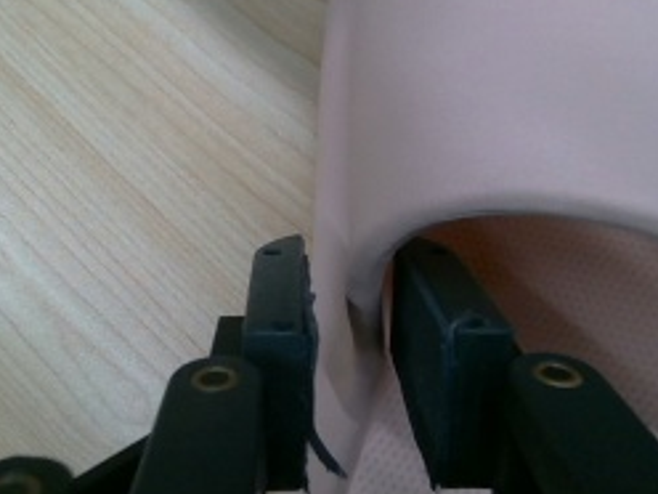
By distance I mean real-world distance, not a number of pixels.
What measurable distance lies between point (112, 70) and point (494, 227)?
0.106 m

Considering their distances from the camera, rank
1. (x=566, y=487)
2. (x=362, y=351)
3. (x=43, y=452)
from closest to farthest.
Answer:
1. (x=566, y=487)
2. (x=362, y=351)
3. (x=43, y=452)

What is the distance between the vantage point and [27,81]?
150mm

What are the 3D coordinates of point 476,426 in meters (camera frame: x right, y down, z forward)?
(0.019, 0.023, 0.075)

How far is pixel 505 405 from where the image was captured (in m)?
0.071

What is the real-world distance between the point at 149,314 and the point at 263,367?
8.1 cm

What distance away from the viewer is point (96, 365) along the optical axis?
14.5 centimetres

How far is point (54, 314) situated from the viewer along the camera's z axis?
14.6 cm

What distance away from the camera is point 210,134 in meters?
0.151

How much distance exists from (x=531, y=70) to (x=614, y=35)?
0.56 inches

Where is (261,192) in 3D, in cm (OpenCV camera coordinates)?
(-1.8, -1.4, 15.1)

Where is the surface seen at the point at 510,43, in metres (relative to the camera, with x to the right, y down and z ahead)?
(0.019, -0.022, 0.063)

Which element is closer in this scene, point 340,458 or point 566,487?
point 566,487

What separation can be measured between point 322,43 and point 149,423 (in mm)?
109

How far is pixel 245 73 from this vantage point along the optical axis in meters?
0.153

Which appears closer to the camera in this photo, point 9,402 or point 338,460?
point 338,460

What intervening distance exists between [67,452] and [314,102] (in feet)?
0.363

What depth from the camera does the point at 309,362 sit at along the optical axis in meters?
0.076

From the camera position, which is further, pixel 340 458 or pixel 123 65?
pixel 123 65

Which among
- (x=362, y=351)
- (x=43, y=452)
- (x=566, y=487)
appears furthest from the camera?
(x=43, y=452)

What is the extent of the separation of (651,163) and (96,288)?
0.127 m

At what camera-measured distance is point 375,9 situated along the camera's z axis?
7.8 centimetres

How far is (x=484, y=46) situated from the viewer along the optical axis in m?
0.063
